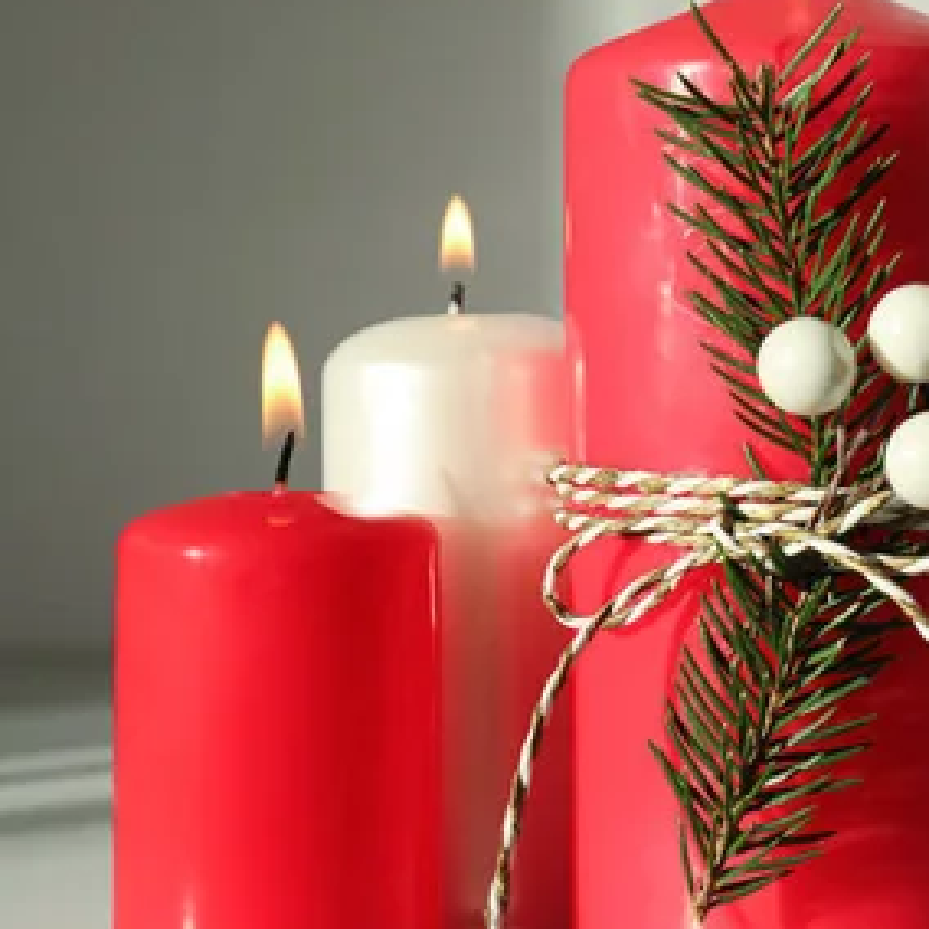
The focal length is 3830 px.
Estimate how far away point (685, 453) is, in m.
0.56
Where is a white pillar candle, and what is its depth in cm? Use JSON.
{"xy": [495, 554], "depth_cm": 59.4}
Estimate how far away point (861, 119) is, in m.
0.55
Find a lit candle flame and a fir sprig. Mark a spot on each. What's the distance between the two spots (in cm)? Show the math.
Lit candle flame: at (282, 387), depth ≈ 58.3 cm
Fir sprig: at (825, 269), depth ≈ 54.5 cm
Offset across the image ≈ 8.3 cm
Depth offset = 58.3 − 54.5 = 3.8 cm
Distance = √(offset across the image² + depth offset²) = √(8.3² + 3.8²) = 9.1 cm
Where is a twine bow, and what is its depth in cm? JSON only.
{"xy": [763, 544], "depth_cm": 53.9}
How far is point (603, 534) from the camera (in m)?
0.56
